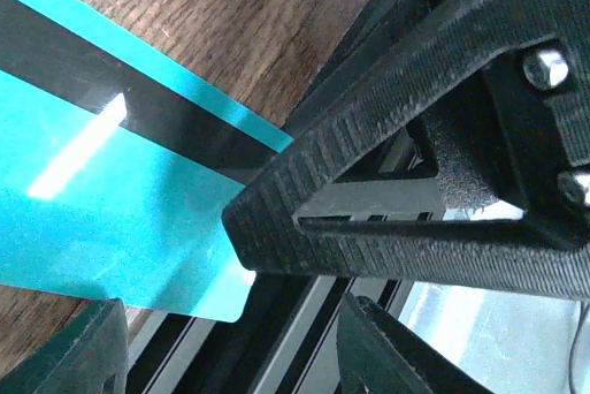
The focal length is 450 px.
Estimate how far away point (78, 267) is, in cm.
9.2
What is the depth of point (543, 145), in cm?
7.9
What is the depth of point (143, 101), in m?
0.098
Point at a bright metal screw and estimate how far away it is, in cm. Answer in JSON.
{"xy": [545, 67], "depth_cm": 7.3}
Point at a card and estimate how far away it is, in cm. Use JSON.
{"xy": [78, 167], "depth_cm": 9.0}
